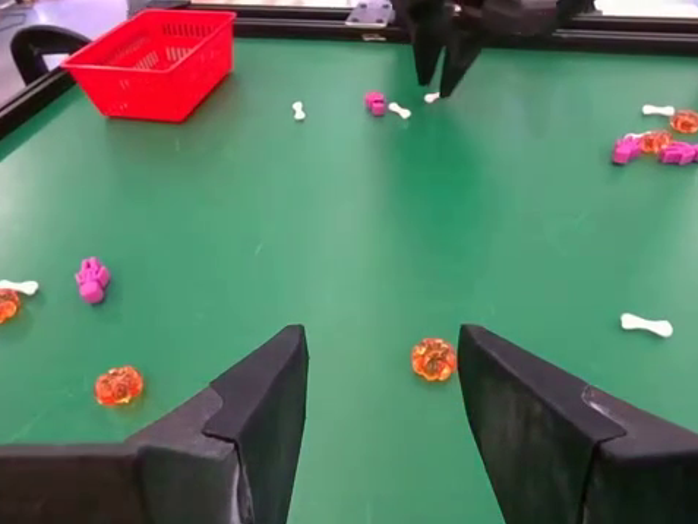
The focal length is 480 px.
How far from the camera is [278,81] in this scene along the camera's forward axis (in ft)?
1.67

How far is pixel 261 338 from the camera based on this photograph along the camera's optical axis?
0.882 ft

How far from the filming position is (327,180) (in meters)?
0.38

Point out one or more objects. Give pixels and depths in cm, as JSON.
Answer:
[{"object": "orange pumpkin", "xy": [432, 359], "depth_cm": 25.3}]

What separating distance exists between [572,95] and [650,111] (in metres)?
0.07

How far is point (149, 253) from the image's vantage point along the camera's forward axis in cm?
32.0

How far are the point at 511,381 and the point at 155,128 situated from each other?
1.459ft

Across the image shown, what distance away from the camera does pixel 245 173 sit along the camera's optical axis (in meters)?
0.39

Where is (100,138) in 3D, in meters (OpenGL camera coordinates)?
(-0.230, 0.114, -0.431)

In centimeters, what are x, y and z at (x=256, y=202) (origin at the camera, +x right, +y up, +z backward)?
(-7.0, 4.5, -36.0)

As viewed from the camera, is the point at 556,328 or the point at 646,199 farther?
the point at 646,199

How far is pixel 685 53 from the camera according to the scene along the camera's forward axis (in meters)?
0.53

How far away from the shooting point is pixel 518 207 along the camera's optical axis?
35.1cm

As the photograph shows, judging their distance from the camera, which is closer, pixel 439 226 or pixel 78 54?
pixel 439 226

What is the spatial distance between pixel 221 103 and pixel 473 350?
44.6 cm

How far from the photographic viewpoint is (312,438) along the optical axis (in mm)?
226

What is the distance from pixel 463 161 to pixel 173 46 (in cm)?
36.4

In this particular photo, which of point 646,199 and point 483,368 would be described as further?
point 646,199
